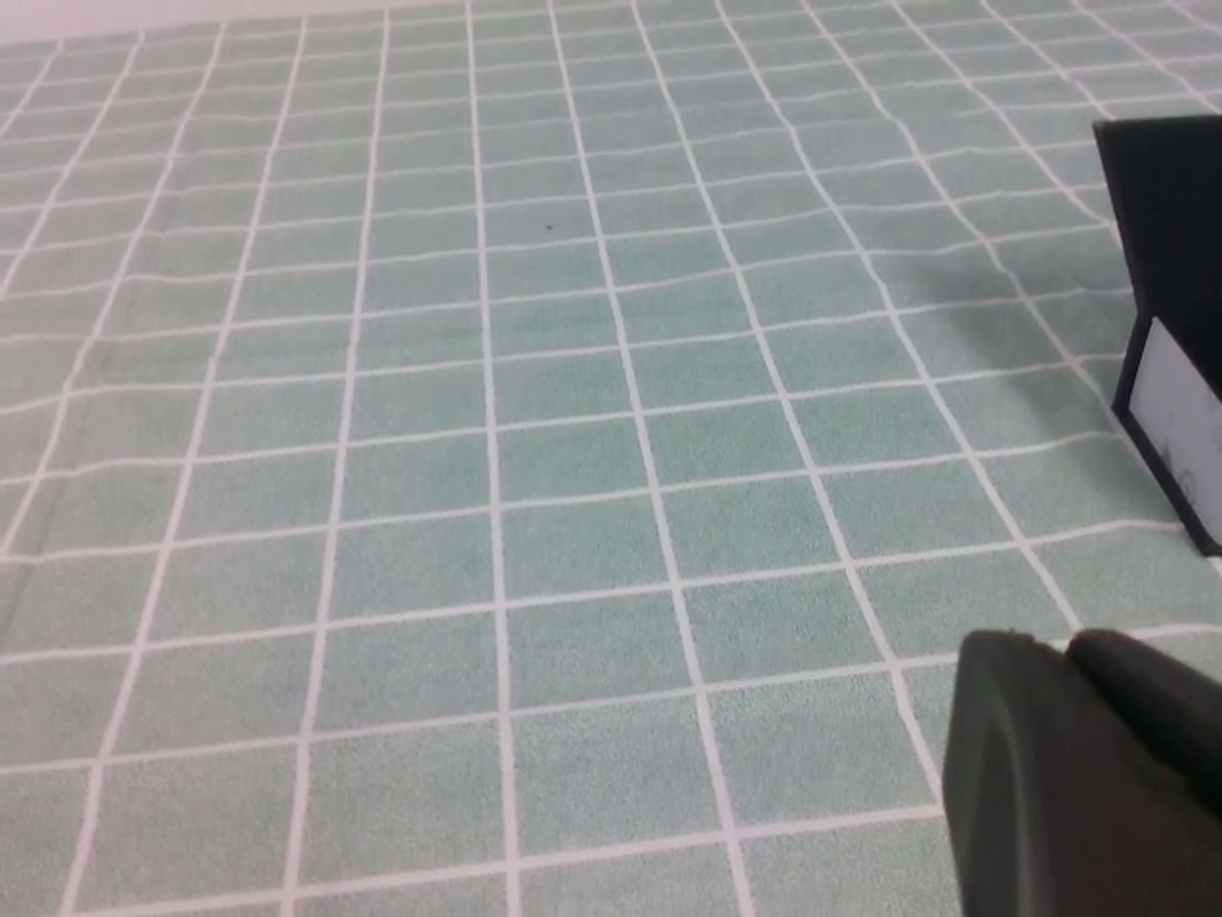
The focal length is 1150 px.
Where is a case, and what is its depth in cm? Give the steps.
Pixel: (1177, 287)
Opposite edges: (1158, 119), (1158, 480)
Apparent size = 480 − 119 = 361 px
Actual size ≈ 11.3 cm
Depth = focal length × actual size ÷ apparent size = 1150 × 11.3 ÷ 361 = 36.0 cm
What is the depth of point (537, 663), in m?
0.298
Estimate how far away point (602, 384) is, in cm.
39.3
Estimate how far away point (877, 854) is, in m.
0.250
